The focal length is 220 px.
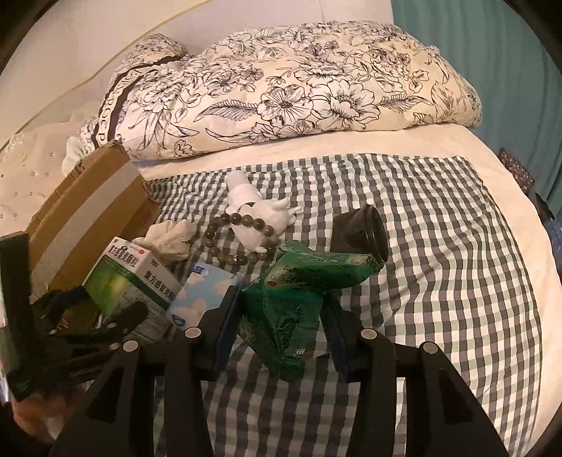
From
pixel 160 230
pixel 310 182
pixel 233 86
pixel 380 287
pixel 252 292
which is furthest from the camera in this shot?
pixel 233 86

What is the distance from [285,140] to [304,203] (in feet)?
0.668

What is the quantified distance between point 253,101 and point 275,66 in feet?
0.359

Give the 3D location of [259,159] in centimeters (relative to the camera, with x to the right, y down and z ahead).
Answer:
(-3.8, -13.8, 37.4)

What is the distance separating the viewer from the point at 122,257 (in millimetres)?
172

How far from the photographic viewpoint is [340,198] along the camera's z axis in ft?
0.849

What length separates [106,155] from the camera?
0.211 metres

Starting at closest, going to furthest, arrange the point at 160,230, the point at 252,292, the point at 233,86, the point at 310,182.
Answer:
the point at 252,292
the point at 160,230
the point at 310,182
the point at 233,86

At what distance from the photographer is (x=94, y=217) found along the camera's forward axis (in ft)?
0.672

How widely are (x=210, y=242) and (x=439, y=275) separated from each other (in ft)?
0.800

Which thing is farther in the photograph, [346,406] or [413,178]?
[413,178]

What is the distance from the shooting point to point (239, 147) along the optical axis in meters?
0.425

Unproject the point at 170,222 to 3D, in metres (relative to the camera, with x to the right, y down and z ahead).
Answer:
(-0.141, -0.017, 0.251)

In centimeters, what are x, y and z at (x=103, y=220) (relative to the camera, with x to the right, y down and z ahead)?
(-23.8, -2.2, 22.0)

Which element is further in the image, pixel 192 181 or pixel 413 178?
pixel 192 181

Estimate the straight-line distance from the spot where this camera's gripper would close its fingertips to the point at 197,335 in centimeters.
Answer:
6.8

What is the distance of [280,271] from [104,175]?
0.279 meters

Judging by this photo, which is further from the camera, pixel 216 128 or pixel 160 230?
pixel 216 128

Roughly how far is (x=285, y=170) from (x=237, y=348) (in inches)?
10.11

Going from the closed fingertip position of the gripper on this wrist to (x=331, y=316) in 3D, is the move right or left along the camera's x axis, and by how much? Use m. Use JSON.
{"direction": "right", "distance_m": 0.022}

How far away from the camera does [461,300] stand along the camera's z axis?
0.484 ft

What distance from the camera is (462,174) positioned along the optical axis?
0.758ft

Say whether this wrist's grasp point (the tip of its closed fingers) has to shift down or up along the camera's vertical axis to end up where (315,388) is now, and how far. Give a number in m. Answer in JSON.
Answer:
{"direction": "down", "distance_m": 0.081}

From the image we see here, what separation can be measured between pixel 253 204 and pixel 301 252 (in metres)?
0.132

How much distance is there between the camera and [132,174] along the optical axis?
261 mm

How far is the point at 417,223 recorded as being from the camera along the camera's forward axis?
209mm

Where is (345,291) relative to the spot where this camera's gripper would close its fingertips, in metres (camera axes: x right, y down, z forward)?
(0.060, 0.015, 0.063)
